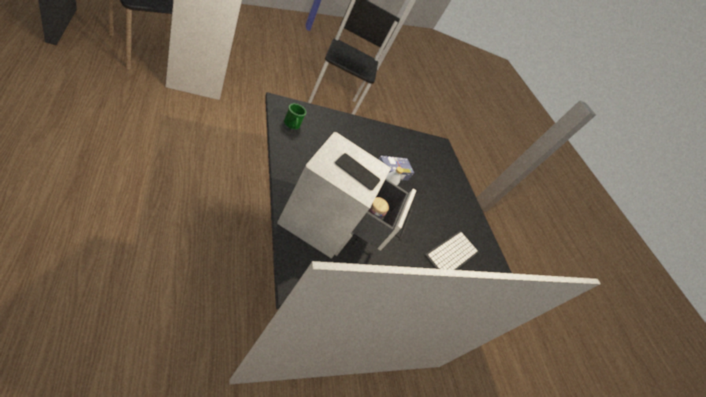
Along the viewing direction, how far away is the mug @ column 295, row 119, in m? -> 1.69 m
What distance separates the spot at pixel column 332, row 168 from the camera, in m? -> 1.20 m
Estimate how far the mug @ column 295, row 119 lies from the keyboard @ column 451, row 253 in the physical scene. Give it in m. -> 0.93 m
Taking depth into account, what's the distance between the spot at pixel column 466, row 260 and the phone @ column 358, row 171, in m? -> 0.76 m
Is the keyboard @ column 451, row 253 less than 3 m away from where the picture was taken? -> yes
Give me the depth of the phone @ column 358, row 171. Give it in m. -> 1.23 m
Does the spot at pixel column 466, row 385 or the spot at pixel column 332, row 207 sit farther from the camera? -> the spot at pixel column 466, row 385
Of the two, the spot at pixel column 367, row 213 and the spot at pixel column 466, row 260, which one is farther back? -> the spot at pixel column 466, row 260
